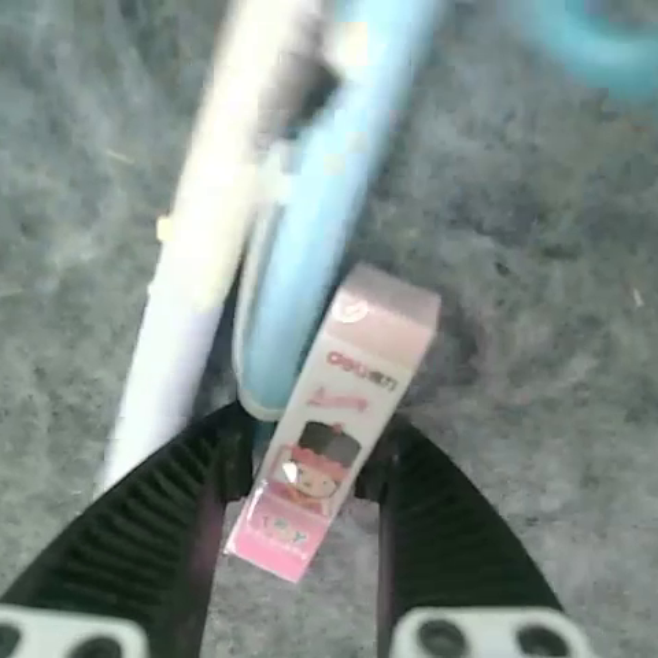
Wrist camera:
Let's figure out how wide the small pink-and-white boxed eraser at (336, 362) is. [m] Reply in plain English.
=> In reality, the small pink-and-white boxed eraser at (336, 362) is 0.016 metres wide.
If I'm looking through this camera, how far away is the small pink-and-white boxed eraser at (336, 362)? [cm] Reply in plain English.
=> In this image, the depth of the small pink-and-white boxed eraser at (336, 362) is roughly 10.1 centimetres.
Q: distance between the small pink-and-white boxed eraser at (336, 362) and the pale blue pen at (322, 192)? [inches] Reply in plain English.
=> The straight-line distance between the small pink-and-white boxed eraser at (336, 362) and the pale blue pen at (322, 192) is 1.1 inches.
